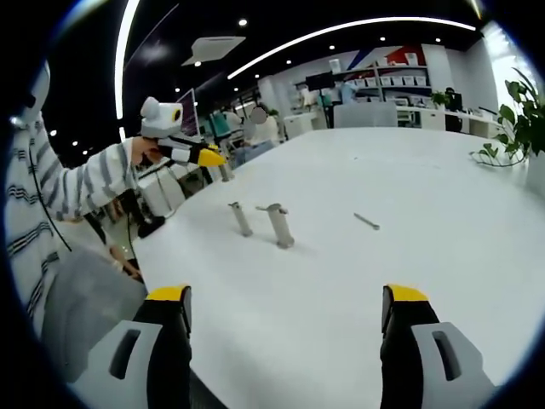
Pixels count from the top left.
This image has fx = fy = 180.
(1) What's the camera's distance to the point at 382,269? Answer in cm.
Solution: ~17.7 cm
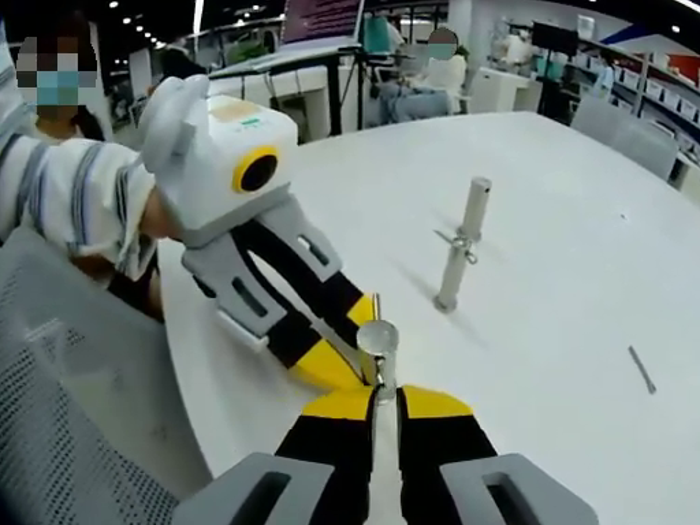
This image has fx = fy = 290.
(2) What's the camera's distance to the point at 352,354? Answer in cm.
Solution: ~19.4 cm
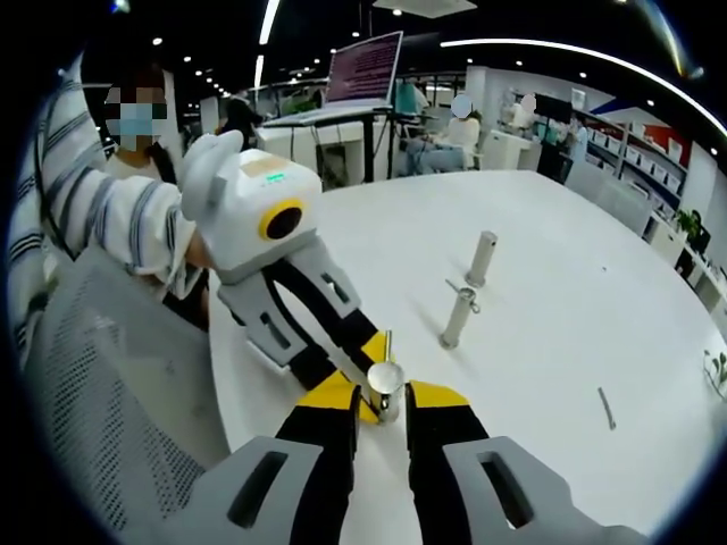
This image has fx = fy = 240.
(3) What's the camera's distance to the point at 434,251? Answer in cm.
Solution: ~31.9 cm
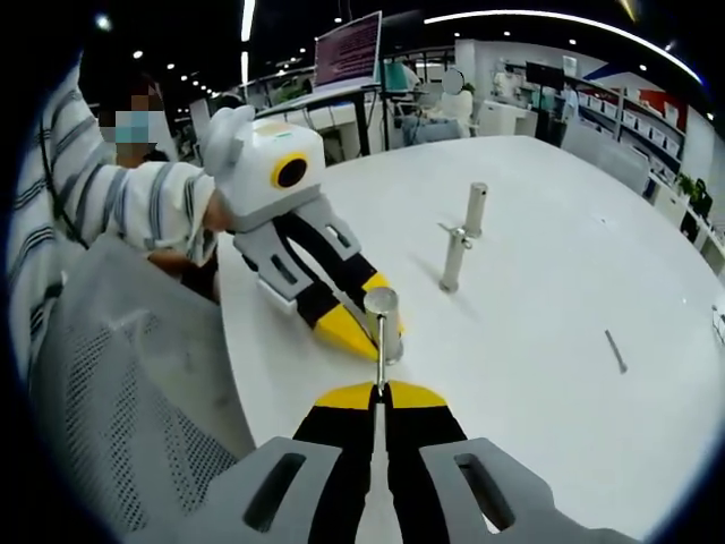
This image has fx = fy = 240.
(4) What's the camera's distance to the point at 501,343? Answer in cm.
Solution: ~17.2 cm
